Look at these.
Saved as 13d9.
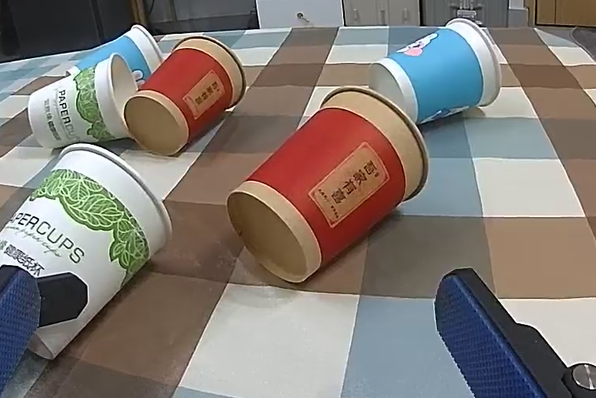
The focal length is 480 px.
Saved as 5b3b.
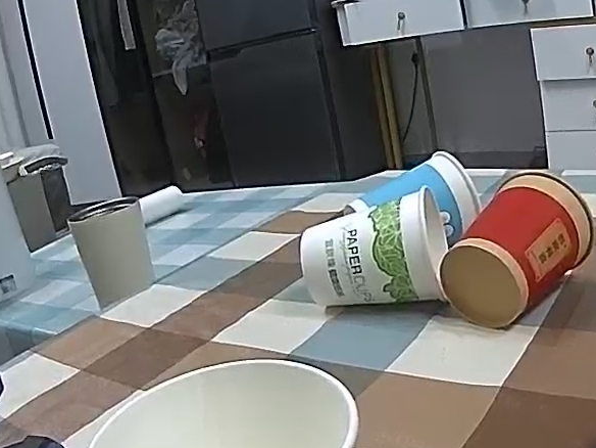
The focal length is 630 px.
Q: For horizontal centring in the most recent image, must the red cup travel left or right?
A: Left
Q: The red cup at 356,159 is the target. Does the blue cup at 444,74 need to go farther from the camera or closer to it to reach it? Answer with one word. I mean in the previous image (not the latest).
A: Closer
